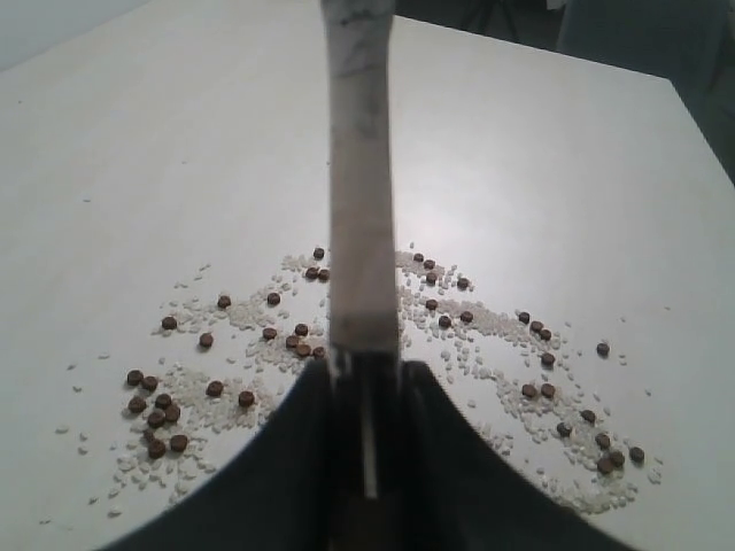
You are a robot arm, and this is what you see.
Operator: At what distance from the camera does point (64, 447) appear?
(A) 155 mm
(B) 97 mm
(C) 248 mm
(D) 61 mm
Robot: C
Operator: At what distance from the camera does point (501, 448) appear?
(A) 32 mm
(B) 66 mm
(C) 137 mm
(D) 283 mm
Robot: D
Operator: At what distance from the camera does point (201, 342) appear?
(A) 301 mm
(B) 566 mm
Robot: A
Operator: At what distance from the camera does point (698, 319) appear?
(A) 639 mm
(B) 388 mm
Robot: B
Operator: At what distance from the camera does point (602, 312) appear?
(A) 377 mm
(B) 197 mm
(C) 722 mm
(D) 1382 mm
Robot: A
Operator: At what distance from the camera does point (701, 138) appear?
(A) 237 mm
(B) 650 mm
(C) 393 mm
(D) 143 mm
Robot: B
